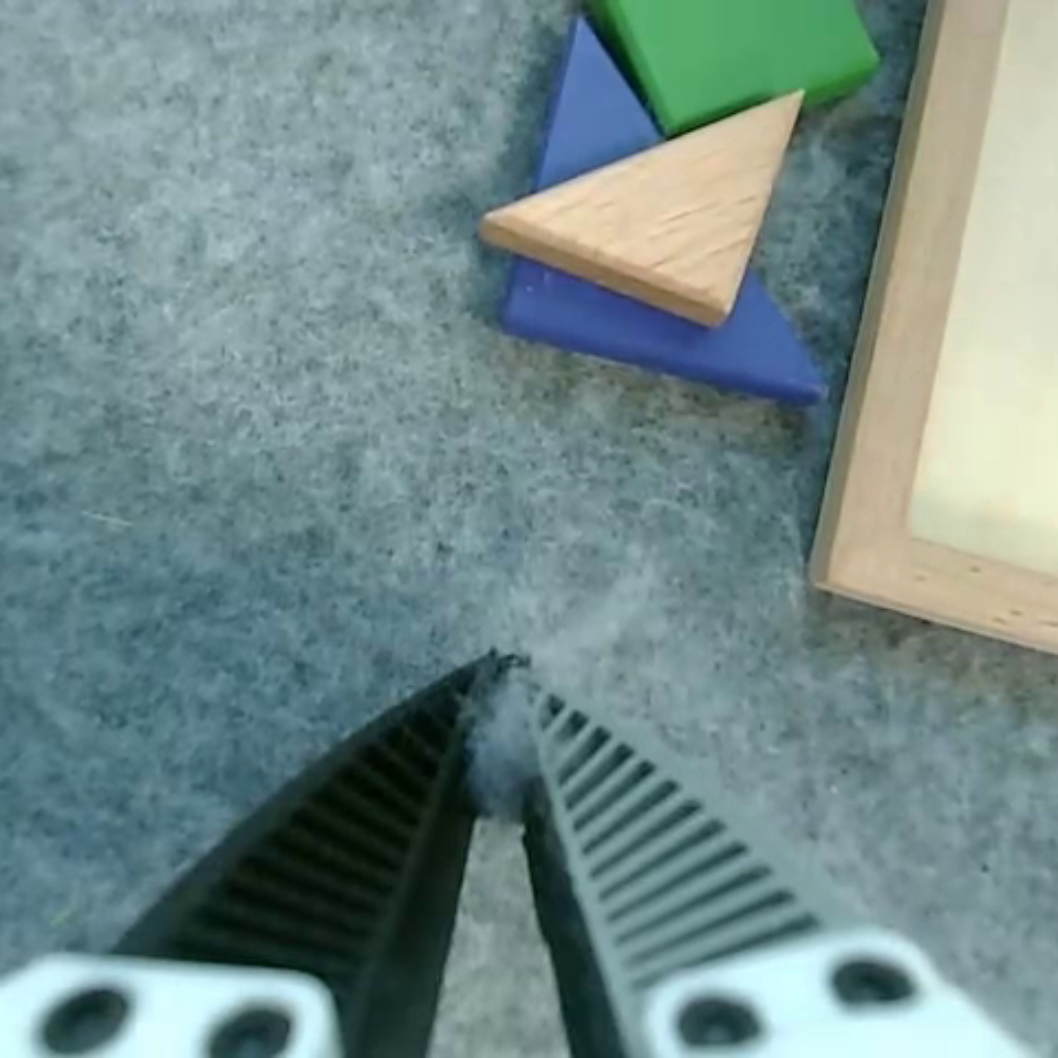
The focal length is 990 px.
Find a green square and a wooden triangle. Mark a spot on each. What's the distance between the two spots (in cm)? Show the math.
Green square: pixel (704, 60), depth ≈ 14.5 cm
Wooden triangle: pixel (660, 225), depth ≈ 13.2 cm
Difference across the image ≈ 2.9 cm
Depth difference = 14.5 − 13.2 = 1.3 cm
Distance = √(difference across the image² + depth difference²) = √(2.9² + 1.3²) = 3.2 cm
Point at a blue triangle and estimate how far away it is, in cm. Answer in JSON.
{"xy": [752, 353], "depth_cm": 13.9}
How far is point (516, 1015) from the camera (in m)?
0.133
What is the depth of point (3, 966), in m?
0.128
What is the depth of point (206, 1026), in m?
0.069
